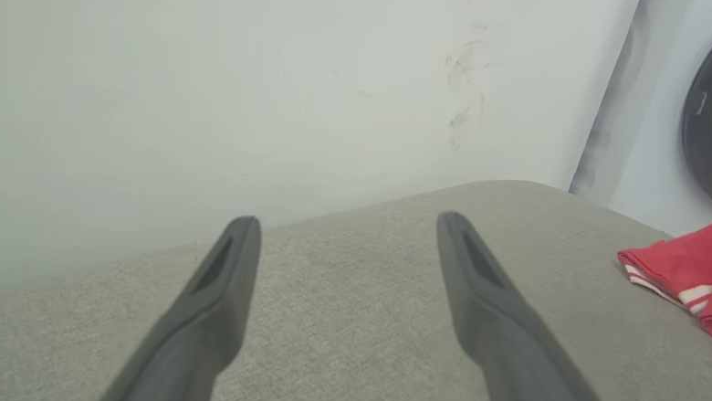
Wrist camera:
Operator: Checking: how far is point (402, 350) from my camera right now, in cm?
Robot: around 23.7cm
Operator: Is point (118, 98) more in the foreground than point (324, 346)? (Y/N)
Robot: N
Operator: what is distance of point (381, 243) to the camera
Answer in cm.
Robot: around 34.9cm
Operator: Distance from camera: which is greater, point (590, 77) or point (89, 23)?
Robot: point (590, 77)
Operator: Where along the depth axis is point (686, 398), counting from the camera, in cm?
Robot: around 23.1cm
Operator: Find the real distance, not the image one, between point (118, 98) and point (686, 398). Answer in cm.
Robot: around 47.3cm
